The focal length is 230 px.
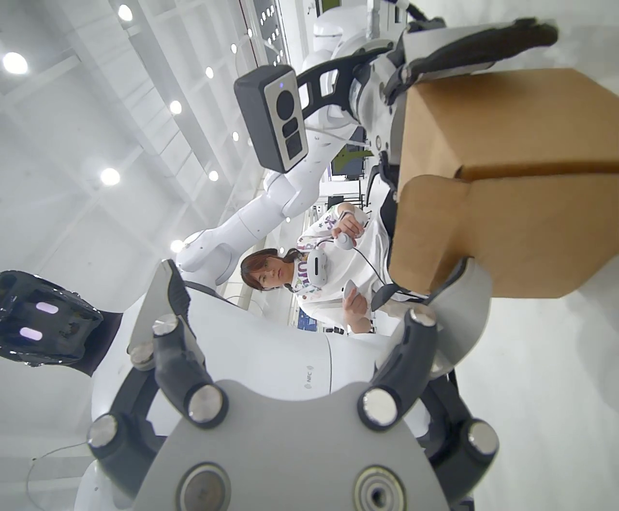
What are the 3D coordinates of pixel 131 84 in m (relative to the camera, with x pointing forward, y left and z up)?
(3.575, 2.911, 2.561)

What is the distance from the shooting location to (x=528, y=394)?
142 mm

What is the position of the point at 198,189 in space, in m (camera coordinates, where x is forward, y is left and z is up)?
(4.744, 2.254, 1.044)

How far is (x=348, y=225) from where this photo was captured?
79.4cm

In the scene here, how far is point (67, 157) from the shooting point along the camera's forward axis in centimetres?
296.4

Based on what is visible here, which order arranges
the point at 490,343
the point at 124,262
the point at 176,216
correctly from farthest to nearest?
the point at 176,216 > the point at 124,262 > the point at 490,343

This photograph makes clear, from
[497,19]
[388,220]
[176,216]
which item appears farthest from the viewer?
[176,216]

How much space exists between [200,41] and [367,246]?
5.864 m

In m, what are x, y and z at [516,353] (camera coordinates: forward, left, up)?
(0.157, -0.157, -0.086)

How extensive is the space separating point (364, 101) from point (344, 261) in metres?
0.796

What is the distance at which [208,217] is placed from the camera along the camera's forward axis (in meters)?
5.103

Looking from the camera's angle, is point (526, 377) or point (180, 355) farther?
point (526, 377)

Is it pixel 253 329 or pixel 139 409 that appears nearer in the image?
pixel 139 409

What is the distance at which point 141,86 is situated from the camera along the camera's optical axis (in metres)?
3.745

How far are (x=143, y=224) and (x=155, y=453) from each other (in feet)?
16.112

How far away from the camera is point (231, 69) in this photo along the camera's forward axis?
17.461 feet

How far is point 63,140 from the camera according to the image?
289.3 cm

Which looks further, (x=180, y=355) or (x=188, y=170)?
(x=188, y=170)

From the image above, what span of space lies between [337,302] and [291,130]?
849mm

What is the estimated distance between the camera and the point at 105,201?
341.1cm

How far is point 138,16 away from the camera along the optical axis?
341.0 centimetres

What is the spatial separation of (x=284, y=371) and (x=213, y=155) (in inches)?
211.10

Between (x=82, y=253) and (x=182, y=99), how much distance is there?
323.5 cm
